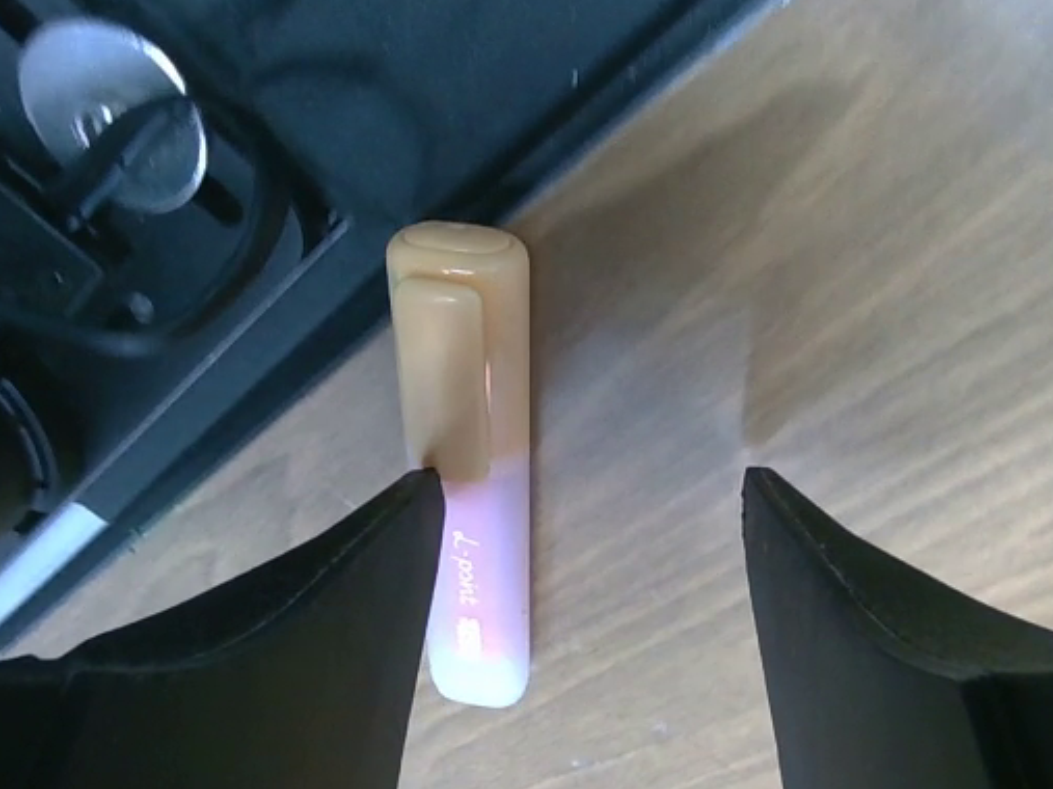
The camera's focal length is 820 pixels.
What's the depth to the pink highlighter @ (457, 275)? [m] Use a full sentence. In this image, the depth of the pink highlighter @ (457, 275) is roughly 0.133 m.
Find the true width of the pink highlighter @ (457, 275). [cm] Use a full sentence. Side to side, the width of the pink highlighter @ (457, 275) is about 2.2 cm.
